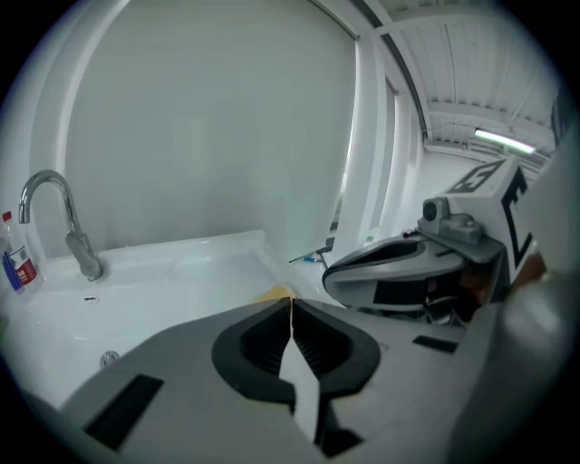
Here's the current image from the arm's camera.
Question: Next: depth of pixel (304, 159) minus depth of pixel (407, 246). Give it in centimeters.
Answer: 60.4

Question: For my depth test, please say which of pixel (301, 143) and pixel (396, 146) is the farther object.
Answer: pixel (396, 146)

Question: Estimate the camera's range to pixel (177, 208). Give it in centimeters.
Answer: 42.0

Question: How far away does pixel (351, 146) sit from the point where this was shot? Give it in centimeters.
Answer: 90.7

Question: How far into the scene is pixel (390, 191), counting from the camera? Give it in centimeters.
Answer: 155.2

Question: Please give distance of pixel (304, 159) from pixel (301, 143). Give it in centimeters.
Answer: 9.1

